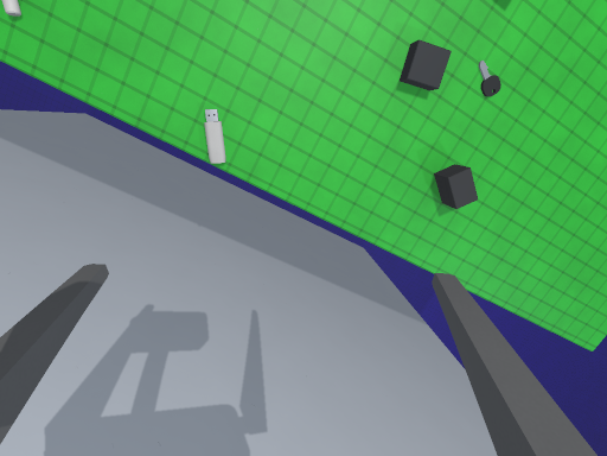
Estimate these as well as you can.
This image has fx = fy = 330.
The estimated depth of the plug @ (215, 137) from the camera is 33.9 centimeters.
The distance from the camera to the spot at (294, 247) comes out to 91.4 centimeters.
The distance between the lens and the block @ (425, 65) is 33.4 centimeters.
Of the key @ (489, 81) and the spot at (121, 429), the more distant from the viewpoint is the key @ (489, 81).
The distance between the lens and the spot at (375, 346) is 60.4 centimeters.
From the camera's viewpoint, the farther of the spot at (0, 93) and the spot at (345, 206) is the spot at (0, 93).
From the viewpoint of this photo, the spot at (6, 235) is 38.5 centimeters away.
